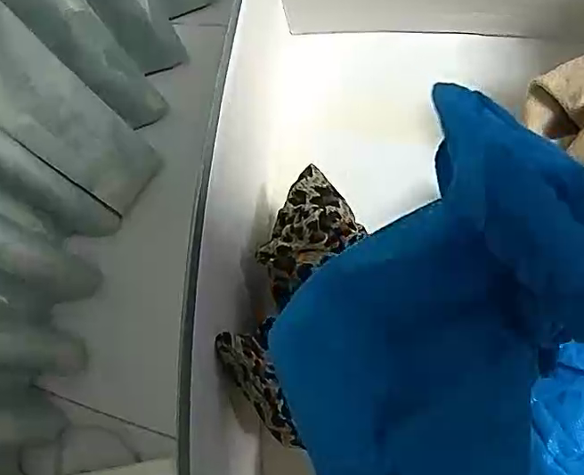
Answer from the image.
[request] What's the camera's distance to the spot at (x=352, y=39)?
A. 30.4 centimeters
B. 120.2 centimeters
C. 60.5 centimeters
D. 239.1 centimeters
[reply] A
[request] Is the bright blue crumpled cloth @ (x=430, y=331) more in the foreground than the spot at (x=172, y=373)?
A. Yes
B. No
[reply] A
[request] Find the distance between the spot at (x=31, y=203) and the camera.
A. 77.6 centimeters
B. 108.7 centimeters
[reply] A
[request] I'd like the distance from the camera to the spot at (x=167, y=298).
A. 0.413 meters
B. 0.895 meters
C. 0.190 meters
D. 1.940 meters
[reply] B
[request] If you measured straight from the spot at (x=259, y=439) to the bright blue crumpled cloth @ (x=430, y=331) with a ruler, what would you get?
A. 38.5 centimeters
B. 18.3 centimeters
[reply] B
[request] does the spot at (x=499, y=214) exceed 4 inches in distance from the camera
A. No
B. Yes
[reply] A
